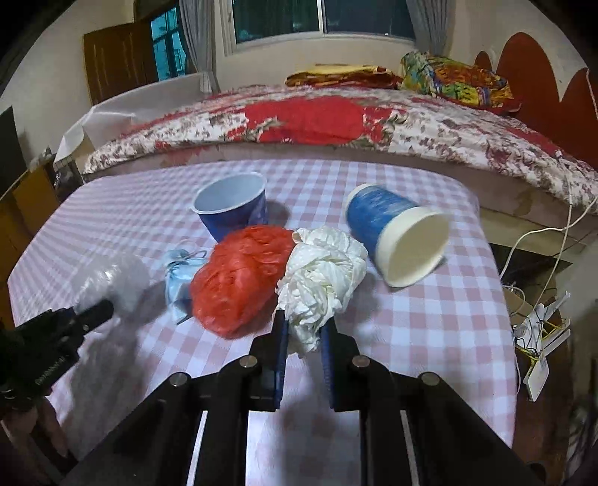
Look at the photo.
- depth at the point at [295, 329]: 110 millimetres.
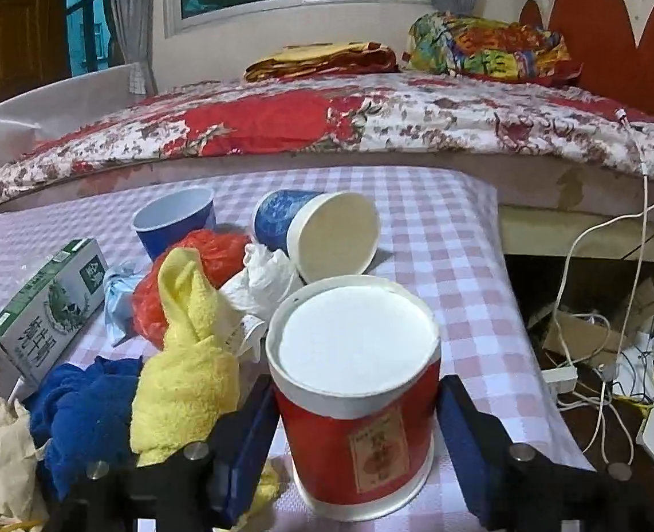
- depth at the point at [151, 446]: 121 millimetres.
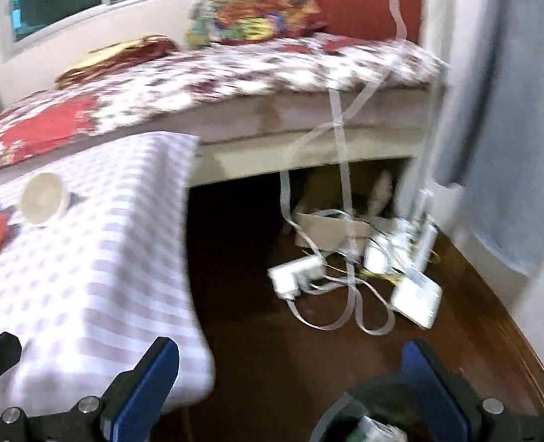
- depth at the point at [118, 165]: 432 millimetres.
